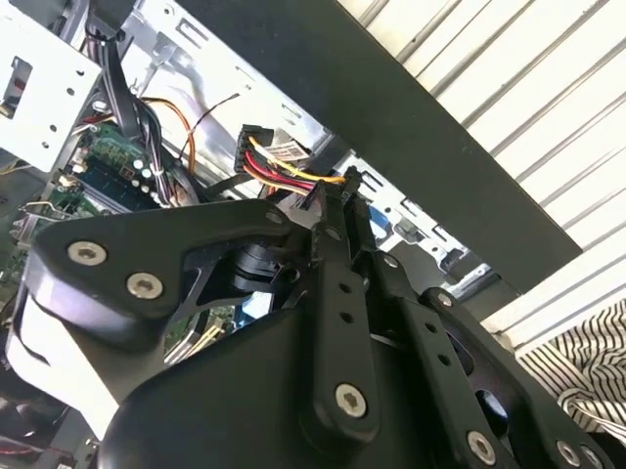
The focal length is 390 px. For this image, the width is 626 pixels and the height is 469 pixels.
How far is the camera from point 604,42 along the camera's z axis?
11.35 inches

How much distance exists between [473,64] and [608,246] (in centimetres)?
24.8

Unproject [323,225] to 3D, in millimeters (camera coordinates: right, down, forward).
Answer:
(4, -2, 122)

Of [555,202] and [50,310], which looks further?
[555,202]

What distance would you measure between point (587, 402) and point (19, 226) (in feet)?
2.701

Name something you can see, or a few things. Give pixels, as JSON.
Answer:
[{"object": "disk wire", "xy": [285, 169]}]

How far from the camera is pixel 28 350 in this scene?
0.227 feet

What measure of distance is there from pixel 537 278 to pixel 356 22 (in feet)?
0.488

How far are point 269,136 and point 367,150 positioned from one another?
47 millimetres

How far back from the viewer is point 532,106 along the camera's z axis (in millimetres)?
318

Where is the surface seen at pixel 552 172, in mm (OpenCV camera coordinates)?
(219, -55, 350)

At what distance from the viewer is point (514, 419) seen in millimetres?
89

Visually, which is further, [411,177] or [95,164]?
[95,164]

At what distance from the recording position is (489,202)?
170mm

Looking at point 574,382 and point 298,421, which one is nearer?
point 298,421

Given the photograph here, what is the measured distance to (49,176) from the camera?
348 millimetres

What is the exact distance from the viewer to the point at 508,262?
187 mm

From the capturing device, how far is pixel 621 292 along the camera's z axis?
42.8 centimetres
